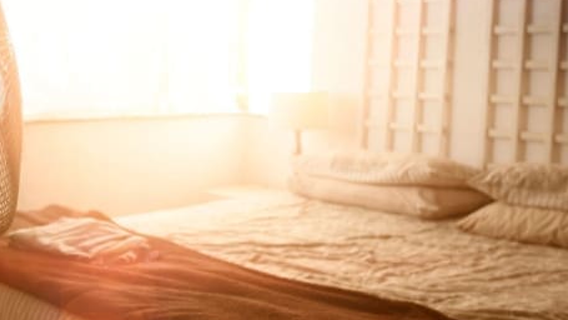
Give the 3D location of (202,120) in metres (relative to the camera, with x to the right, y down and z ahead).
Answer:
(-0.45, -0.22, 4.26)

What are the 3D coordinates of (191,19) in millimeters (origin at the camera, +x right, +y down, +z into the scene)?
(-511, -780, 4228)

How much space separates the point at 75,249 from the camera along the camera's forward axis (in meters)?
2.03

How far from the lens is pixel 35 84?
3476mm

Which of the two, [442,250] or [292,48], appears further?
[292,48]

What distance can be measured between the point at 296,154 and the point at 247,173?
2.30 ft

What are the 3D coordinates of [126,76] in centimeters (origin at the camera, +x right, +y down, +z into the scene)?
(-81, -43, 391)

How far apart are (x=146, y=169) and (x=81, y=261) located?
6.62 ft

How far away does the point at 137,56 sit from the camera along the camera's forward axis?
3951mm

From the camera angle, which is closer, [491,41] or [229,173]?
[491,41]

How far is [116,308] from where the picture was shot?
63.3 inches

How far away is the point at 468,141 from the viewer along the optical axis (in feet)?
11.5

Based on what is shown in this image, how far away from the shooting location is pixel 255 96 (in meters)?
4.58

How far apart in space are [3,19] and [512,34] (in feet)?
8.60

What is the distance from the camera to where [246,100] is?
179 inches

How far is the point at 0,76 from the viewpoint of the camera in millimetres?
1093

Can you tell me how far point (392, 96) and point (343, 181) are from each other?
59 centimetres

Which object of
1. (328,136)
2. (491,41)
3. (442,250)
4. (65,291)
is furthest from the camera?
(328,136)

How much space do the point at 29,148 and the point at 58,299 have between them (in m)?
1.85

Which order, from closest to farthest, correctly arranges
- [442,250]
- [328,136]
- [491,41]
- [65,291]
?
[65,291], [442,250], [491,41], [328,136]

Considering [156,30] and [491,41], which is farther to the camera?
[156,30]

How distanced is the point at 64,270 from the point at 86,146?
184 centimetres

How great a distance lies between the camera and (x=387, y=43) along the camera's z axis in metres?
3.74
